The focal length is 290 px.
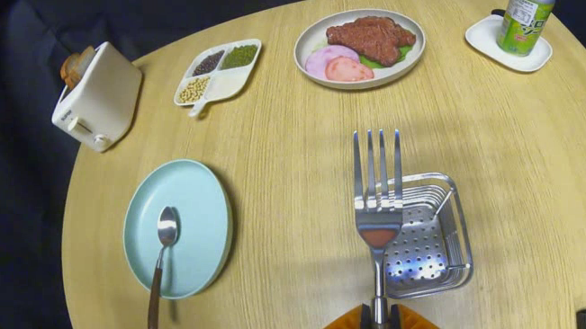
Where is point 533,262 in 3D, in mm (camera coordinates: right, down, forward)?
(247, 120, 218)

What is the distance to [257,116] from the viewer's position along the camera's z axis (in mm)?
446

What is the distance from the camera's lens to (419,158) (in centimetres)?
32.0

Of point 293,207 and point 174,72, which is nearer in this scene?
point 293,207

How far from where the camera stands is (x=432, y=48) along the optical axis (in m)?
0.393

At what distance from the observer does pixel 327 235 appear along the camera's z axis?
32.3cm

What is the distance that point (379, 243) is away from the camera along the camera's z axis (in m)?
0.137

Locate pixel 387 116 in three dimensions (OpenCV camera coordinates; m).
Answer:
(0.118, -0.073, 0.361)

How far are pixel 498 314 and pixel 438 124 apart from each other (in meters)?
0.269

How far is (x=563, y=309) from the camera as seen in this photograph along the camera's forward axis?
0.582 feet

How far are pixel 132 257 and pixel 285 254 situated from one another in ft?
0.833

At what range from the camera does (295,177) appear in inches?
14.64

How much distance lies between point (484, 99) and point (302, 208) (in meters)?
0.289

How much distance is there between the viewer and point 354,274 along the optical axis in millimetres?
292

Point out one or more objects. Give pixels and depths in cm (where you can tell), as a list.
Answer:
- wire cutlery holder [432,236]
- spoon [156,293]: 32.4 cm
- green bottle [527,12]: 24.5 cm
- toaster [98,95]
- metal fork [377,200]
- light blue plate [193,209]: 40.1 cm

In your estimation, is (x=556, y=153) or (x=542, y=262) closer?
(x=542, y=262)

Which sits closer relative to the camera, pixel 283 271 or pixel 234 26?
pixel 283 271

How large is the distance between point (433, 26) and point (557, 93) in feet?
0.810
